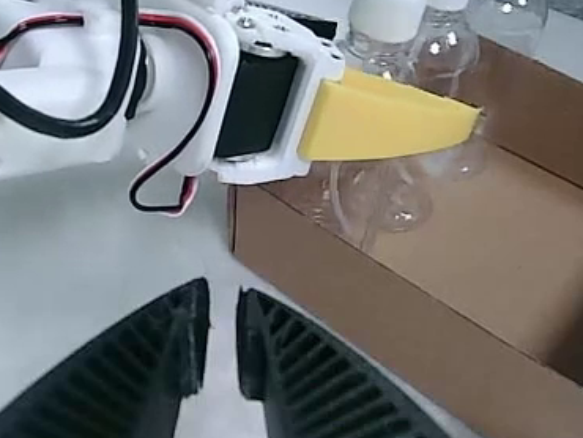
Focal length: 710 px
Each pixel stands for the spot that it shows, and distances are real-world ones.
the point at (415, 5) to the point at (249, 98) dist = 3 inches
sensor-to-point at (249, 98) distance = 8 inches
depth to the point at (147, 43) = 8 inches
